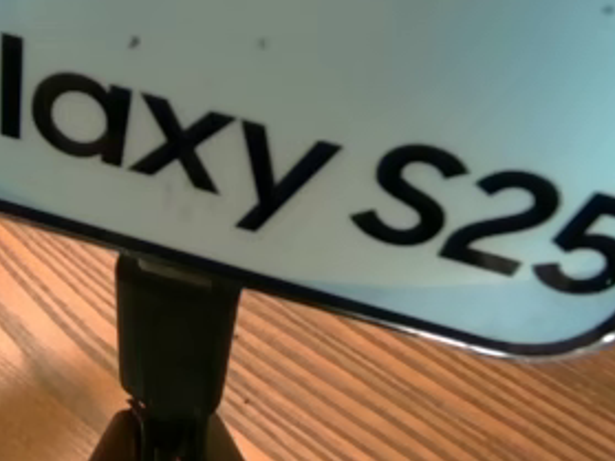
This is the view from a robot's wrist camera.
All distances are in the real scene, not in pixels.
Q: Give an estimate of the distance between the point at (104, 91) and the point at (186, 349).
A: 4 cm
Q: The point at (186, 349) — depth?
A. 3 cm
B. 5 cm
C. 9 cm
A: C
Q: For this image, determine the depth of the point at (316, 261).
A. 12 cm
B. 6 cm
C. 3 cm
A: B
Q: What's the as-the-crow-flies distance from the point at (303, 265) to the point at (155, 433)?
A. 4 cm
B. 2 cm
C. 1 cm
A: A
Q: What distance separates the point at (292, 82) from the camera?
A: 5 cm
